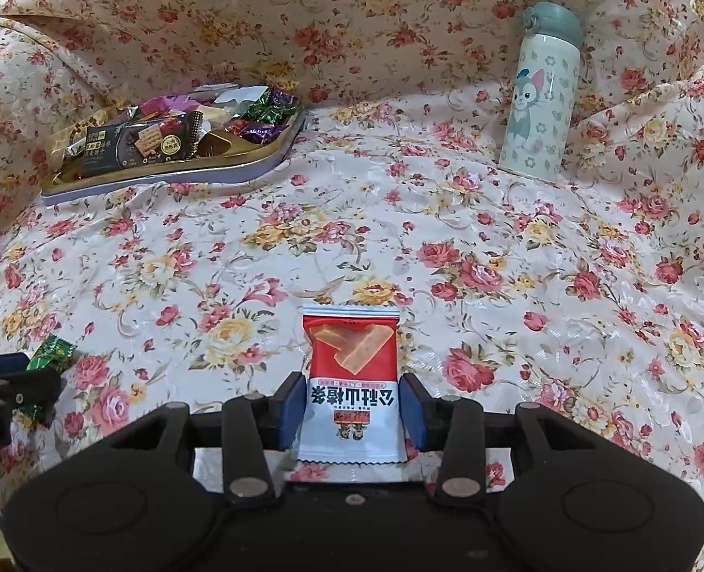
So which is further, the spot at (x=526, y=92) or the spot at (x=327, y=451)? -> the spot at (x=526, y=92)
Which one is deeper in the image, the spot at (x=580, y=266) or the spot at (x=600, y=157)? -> the spot at (x=600, y=157)
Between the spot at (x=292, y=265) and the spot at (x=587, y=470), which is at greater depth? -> the spot at (x=292, y=265)
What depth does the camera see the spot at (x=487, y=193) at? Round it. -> 29 centimetres
